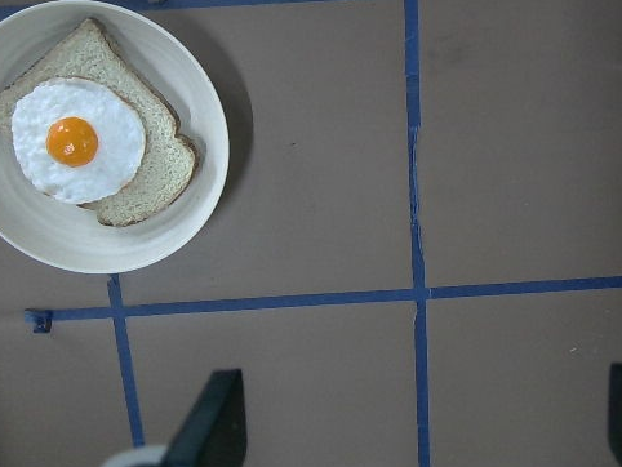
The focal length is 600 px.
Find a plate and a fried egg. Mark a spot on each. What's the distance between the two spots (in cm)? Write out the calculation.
Plate: at (61, 235), depth ≈ 45.5 cm
Fried egg: at (79, 137), depth ≈ 42.1 cm
Difference in the image plane ≈ 7.9 cm
Depth difference = 45.5 - 42.1 = 3.4 cm
Distance = √(difference in the image plane² + depth difference²) = √(7.9² + 3.4²) = 8.6 cm
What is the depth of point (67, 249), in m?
0.45
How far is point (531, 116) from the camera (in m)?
0.46
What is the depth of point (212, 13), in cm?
43.5
